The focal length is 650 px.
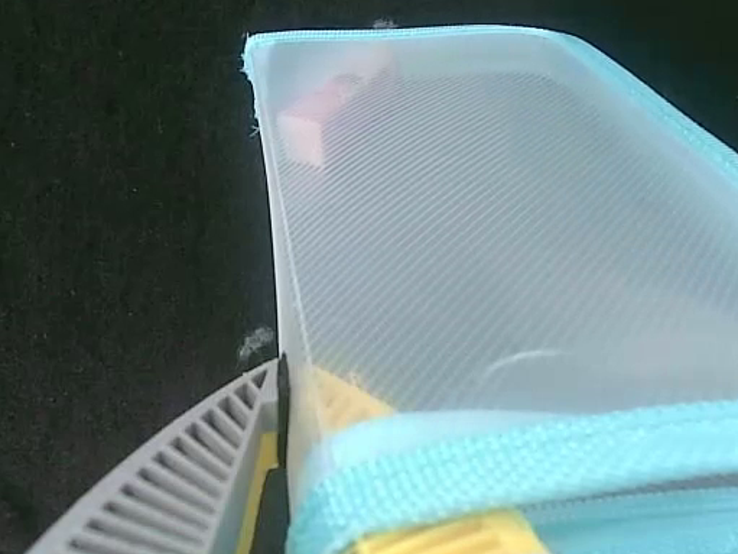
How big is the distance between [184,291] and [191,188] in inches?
1.83

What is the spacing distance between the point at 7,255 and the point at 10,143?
51 millimetres

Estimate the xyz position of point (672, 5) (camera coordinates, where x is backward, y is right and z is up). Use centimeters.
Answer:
(-29.8, 13.6, 12.2)

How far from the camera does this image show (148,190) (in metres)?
0.30

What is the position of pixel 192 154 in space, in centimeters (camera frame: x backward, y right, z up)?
(-29.7, -8.0, 5.5)

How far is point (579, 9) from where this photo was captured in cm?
30.0

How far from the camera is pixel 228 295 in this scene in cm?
29.0

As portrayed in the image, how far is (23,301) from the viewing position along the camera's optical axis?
29.2 centimetres

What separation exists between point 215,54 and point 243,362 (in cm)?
14.1

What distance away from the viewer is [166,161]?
0.976 ft

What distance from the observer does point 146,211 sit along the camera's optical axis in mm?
296

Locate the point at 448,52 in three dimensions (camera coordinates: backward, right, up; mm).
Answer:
(-295, 35, 100)

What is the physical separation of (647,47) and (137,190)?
0.778 feet

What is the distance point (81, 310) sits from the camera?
0.29 metres

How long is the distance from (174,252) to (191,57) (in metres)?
0.09

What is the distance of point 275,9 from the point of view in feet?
1.00

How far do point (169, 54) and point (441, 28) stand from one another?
0.12 meters

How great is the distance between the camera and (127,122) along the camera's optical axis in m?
0.30
